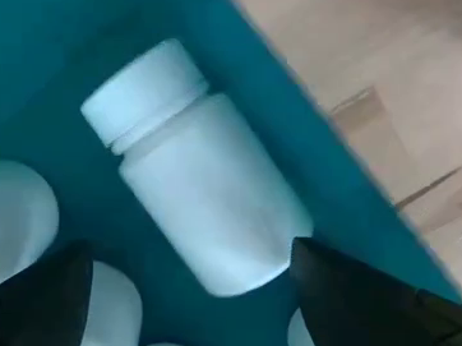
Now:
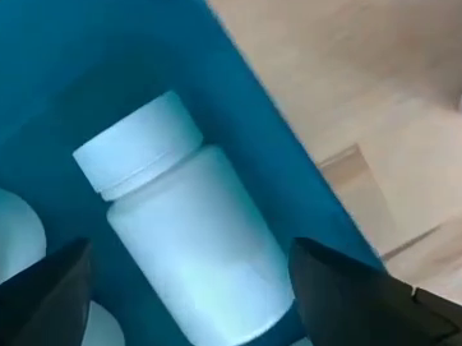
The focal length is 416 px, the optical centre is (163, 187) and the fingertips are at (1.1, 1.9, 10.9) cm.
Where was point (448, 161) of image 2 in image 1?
out of view
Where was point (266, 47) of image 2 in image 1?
out of view
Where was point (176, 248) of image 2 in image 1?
[186, 193]
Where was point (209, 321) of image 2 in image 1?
[223, 268]
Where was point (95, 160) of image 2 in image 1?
[101, 109]
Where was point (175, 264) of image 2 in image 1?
[186, 213]
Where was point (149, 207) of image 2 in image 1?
[158, 155]
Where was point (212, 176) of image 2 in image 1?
[219, 123]
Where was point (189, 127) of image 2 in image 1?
[193, 73]
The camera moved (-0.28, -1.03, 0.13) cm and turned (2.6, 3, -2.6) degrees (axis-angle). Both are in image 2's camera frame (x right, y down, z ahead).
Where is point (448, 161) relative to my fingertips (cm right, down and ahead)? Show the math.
Same point in image 1: out of view, so can't triangulate
Depth by eye ≈ 15.1 cm
Right of the camera ≈ 10.5 cm
Down from the camera ≈ -1.0 cm
Offset = (right, down, depth) - fingertips = (10.5, -1.0, 15.1) - (1.1, 1.9, 10.9) = (9.4, -2.9, 4.2) cm
If I closed now, would that point be between the fingertips? no
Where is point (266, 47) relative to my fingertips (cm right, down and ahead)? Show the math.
Same point in image 1: out of view, so can't triangulate
Depth by eye ≈ 14.1 cm
Right of the camera = (x - centre x) × depth / focal length = (266 - 163) × 14.1 / 416 = 3.5 cm
Down from the camera = (y - centre y) × depth / focal length = (47 - 187) × 14.1 / 416 = -4.7 cm
Offset = (right, down, depth) - fingertips = (3.5, -4.7, 14.1) - (1.1, 1.9, 10.9) = (2.4, -6.6, 3.2) cm
If I closed now, would that point be between the fingertips? no
